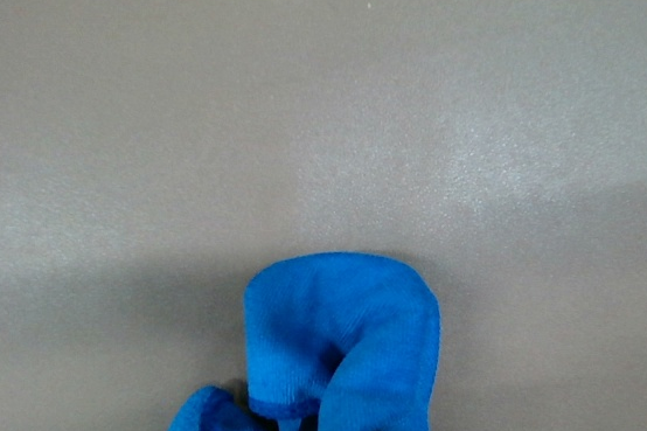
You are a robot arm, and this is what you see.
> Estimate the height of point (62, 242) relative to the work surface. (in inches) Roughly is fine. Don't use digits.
zero inches
